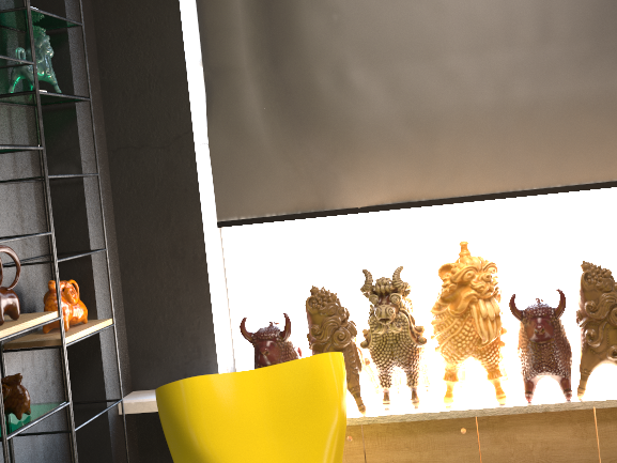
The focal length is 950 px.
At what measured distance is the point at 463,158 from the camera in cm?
427

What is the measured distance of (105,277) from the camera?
447 centimetres

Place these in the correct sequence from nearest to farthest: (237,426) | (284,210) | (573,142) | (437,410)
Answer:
(237,426) → (437,410) → (573,142) → (284,210)

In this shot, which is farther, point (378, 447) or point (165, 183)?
point (165, 183)

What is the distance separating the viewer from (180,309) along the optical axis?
459 centimetres

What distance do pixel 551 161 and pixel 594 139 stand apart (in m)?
0.21

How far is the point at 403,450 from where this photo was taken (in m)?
3.81

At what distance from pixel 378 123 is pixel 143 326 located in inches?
58.7

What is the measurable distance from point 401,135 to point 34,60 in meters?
1.62

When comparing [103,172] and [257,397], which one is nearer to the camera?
[257,397]

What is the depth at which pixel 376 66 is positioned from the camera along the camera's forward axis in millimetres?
4309

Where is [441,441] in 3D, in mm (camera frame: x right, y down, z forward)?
(524, 823, 3772)

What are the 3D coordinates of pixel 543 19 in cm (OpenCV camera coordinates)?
(106, -95, 415)

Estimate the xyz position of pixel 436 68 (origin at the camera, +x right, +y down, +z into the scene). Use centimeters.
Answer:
(59, -74, 426)

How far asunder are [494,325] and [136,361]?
1.87 m

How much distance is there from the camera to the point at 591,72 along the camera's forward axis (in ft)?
13.5

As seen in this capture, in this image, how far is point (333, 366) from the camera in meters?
3.26

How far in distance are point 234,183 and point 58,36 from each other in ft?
3.41

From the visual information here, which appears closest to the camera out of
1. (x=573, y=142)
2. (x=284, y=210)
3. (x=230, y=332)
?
(x=573, y=142)

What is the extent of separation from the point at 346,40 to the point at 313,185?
0.69 metres

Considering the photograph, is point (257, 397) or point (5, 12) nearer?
point (257, 397)

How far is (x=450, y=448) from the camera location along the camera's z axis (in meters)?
3.77

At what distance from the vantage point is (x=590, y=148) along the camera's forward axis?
4.15 m
